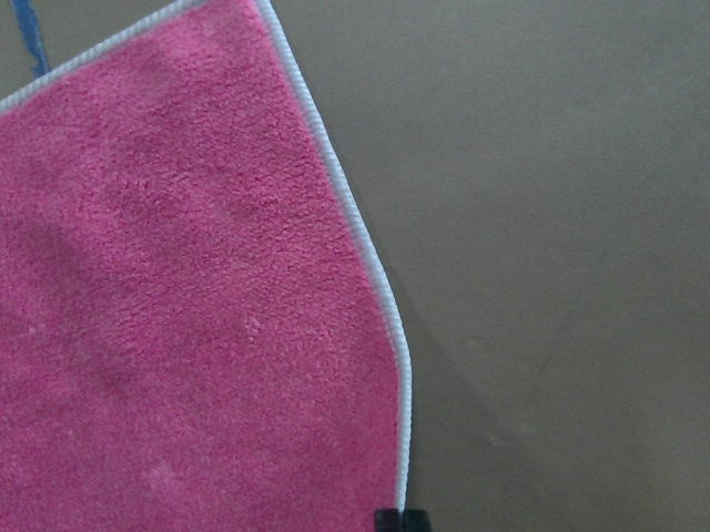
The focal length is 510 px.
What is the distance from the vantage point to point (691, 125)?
0.574 ft

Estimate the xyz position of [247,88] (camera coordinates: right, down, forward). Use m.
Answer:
(-0.044, -0.071, 0.206)

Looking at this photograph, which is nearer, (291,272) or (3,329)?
(291,272)

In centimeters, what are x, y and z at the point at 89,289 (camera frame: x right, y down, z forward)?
(-11.3, 1.1, 21.6)

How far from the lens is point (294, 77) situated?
203mm

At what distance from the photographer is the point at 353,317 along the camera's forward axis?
0.642ft

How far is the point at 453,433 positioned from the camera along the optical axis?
0.189 m

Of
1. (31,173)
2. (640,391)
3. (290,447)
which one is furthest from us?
(31,173)

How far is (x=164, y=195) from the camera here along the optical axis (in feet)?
0.693

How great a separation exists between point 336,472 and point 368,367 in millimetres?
42

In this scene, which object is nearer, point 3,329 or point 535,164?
point 535,164

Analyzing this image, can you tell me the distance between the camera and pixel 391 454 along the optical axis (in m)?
0.192

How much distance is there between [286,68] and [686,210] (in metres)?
0.155

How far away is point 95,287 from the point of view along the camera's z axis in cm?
21.6

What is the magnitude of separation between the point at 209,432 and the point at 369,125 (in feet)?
0.450

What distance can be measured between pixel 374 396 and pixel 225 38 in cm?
15.5

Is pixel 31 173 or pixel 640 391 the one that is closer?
pixel 640 391

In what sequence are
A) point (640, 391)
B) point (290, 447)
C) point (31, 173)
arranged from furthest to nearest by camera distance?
point (31, 173)
point (290, 447)
point (640, 391)

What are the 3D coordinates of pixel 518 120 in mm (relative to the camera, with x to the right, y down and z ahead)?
(59, -52, 186)

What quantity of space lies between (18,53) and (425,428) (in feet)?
0.786

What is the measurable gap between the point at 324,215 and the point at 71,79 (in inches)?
5.02

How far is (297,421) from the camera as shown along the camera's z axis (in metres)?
0.199

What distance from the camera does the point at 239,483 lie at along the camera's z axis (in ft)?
0.666
